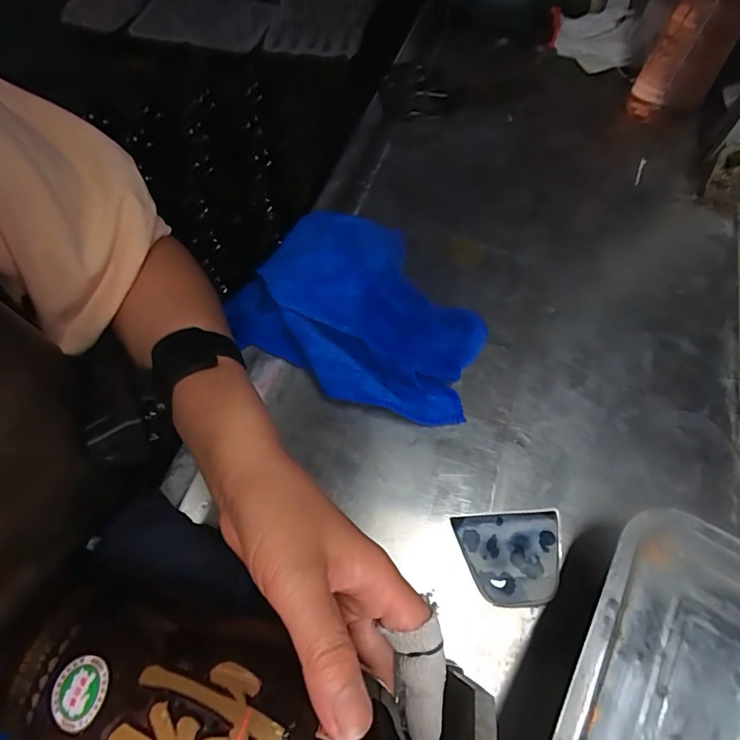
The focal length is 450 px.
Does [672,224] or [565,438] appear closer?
[565,438]

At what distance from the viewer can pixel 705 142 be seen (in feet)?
1.779

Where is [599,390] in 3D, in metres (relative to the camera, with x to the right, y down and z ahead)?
(0.201, 0.018, 0.393)

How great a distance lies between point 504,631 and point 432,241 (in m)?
0.356

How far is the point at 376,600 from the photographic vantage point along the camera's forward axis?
0.213m

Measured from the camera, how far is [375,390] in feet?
1.172

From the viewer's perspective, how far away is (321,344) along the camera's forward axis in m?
0.371

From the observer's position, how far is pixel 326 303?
373mm

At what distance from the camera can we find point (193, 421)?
0.830 ft

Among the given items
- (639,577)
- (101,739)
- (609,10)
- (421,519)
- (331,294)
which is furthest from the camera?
(609,10)

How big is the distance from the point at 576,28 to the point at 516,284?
573 mm

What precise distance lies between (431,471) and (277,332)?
0.577 feet

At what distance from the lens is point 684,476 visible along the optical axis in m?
0.362

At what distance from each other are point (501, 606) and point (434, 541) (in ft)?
0.200

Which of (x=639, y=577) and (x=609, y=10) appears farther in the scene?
(x=609, y=10)

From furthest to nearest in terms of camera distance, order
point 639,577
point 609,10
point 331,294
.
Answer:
point 609,10, point 331,294, point 639,577

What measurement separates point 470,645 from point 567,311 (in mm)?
299

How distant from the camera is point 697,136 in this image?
555mm

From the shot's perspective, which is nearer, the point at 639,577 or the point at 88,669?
the point at 88,669

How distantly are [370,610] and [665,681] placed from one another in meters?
0.182

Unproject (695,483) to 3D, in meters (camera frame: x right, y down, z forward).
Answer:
(0.260, 0.090, 0.359)

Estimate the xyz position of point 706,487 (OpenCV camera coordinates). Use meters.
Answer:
(0.268, 0.094, 0.358)

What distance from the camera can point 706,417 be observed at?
38.6 centimetres
